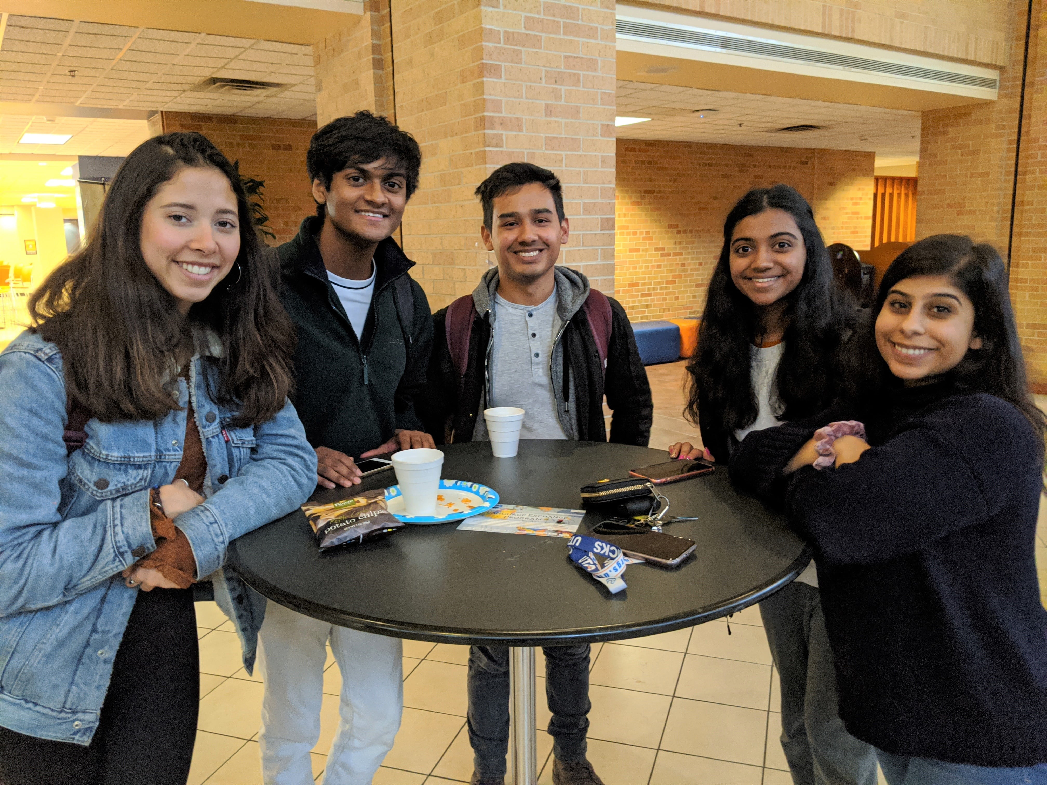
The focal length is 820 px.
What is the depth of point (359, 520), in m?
1.224
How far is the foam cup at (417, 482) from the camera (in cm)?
129.5
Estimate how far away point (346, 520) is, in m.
1.224
